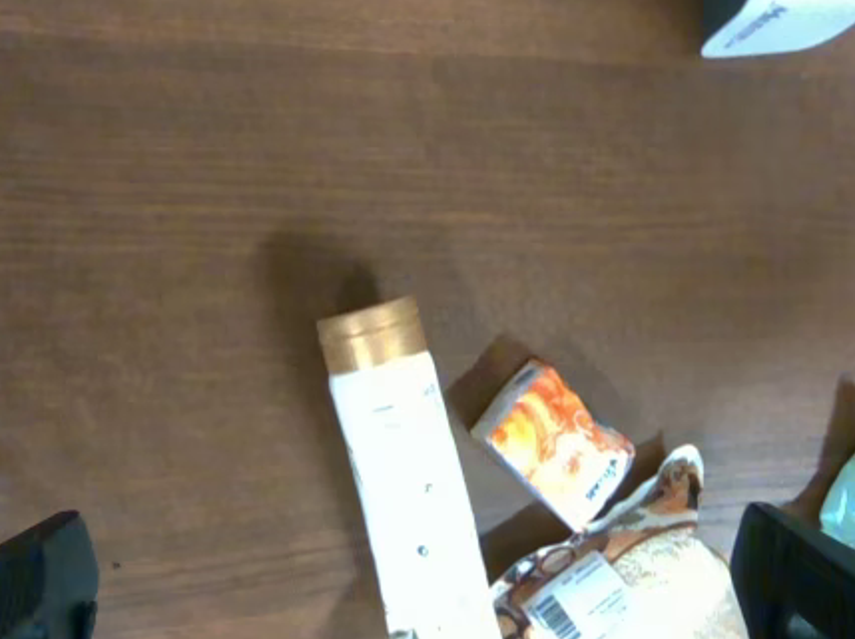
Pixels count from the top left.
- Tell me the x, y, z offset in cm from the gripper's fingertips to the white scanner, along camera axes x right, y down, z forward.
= [18.3, -18.8, 22.1]
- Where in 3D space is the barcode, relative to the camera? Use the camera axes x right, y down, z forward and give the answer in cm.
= [6.6, 14.9, 32.0]
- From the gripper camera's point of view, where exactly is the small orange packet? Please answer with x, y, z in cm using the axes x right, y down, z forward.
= [7.5, 7.0, 32.5]
